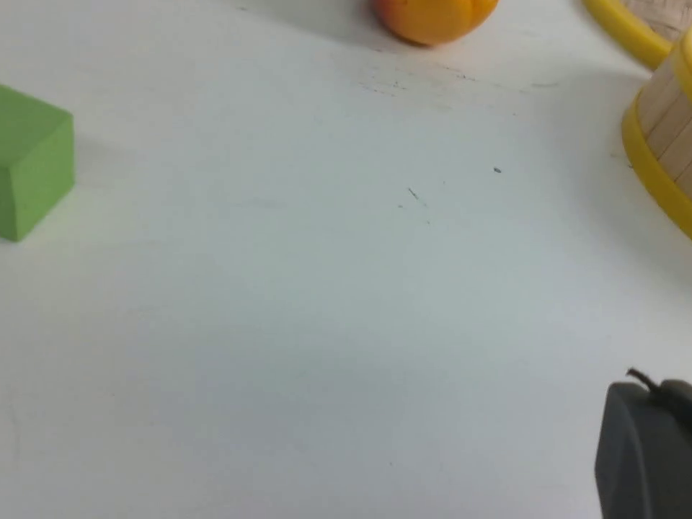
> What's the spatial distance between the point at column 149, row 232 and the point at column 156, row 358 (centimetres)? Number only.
6
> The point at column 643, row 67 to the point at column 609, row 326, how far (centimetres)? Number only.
30
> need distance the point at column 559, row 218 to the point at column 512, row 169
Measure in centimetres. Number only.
4
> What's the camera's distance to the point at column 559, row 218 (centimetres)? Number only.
33
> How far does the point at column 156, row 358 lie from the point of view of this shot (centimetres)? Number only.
21
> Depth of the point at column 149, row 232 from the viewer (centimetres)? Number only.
25
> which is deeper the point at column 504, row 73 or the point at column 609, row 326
point at column 504, row 73
